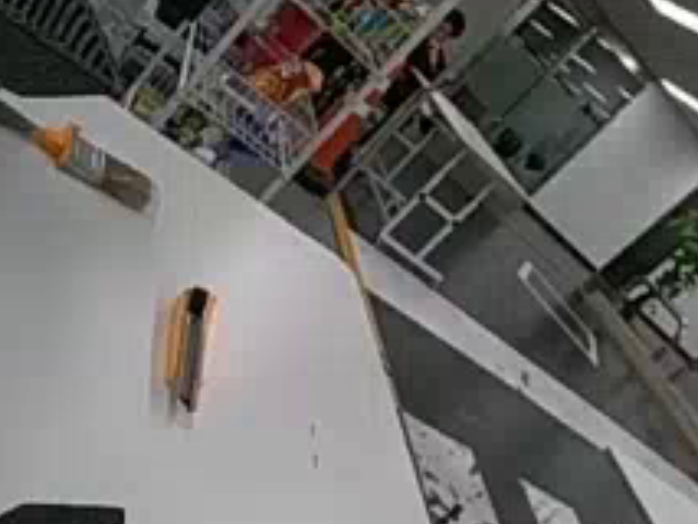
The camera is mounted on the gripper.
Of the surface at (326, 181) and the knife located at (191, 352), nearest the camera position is the knife located at (191, 352).
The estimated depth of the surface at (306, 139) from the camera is 1464 mm.
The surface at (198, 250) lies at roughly 717 mm from the camera.
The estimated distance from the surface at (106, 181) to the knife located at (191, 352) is 210 mm.
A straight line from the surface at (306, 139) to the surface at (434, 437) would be 1507 mm long.
